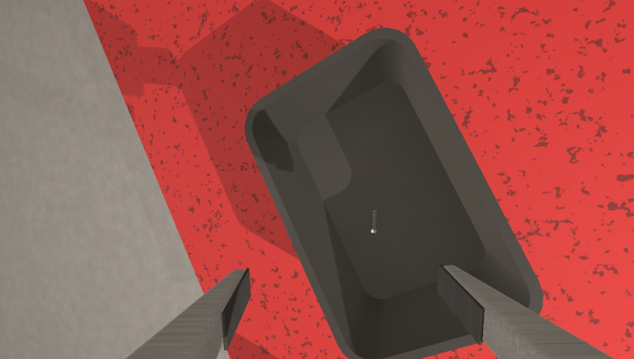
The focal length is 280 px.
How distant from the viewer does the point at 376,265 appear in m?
0.235

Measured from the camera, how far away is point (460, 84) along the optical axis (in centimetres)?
21.5

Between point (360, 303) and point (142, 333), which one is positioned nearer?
point (360, 303)

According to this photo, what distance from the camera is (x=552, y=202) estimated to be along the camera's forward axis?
201 millimetres

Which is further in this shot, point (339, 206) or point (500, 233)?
point (339, 206)

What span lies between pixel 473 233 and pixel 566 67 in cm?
13.2

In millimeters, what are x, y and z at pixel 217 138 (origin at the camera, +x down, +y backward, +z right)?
(-40, -278, -97)

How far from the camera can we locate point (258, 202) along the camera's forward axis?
0.268m

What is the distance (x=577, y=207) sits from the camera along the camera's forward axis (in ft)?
0.645

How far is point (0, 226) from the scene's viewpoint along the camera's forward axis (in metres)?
1.873

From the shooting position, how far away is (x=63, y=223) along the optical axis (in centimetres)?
170.2

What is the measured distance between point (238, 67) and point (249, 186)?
0.112m

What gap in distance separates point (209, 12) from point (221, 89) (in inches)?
2.98

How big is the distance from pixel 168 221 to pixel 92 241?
1.840 ft

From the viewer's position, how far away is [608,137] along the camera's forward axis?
7.49 inches

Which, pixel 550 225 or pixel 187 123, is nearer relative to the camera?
pixel 550 225

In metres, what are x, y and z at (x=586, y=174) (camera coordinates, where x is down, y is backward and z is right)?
(-0.004, -0.194, 0.186)
